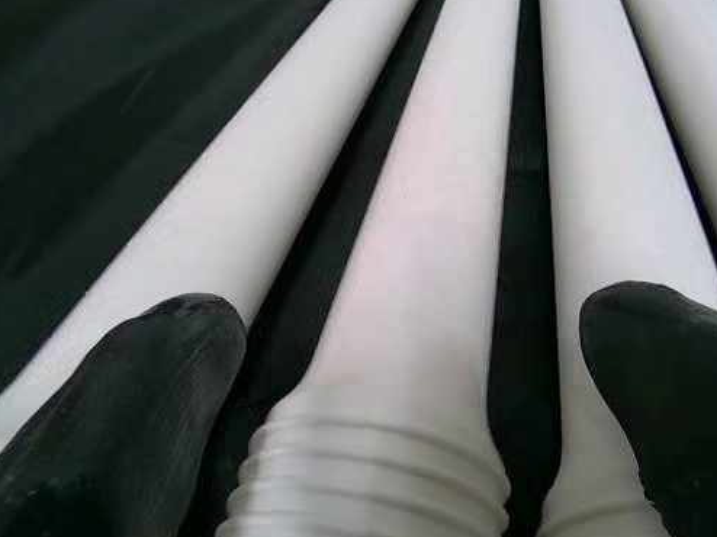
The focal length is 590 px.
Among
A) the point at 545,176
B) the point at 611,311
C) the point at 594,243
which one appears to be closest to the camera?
the point at 611,311

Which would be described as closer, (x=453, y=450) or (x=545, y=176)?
(x=453, y=450)

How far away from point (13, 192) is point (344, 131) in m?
0.116

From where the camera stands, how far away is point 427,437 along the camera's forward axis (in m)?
0.096

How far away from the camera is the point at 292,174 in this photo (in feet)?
0.529

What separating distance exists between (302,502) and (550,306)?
9.0 centimetres

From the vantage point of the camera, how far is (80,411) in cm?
6.3

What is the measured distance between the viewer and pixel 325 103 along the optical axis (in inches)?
7.19

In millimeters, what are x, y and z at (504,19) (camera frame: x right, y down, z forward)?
(51, -88, 207)

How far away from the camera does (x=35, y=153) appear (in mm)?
219

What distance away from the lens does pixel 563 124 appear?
0.164m

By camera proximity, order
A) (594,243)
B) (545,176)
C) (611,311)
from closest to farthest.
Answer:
(611,311)
(594,243)
(545,176)

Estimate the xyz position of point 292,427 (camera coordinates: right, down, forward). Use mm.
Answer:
(-11, 27, 100)

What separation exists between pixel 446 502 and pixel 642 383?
3.4 cm

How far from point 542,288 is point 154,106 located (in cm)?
16.7

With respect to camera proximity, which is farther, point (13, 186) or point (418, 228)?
point (13, 186)

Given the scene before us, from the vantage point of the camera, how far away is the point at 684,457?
0.070 metres

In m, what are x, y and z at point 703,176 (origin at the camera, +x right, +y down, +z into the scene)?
(0.093, -0.025, 0.157)

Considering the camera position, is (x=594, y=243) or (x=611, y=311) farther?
(x=594, y=243)

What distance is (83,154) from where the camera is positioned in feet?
0.706

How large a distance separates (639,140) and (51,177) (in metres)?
0.188

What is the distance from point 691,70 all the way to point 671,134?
20 millimetres

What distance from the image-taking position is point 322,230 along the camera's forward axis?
177 millimetres
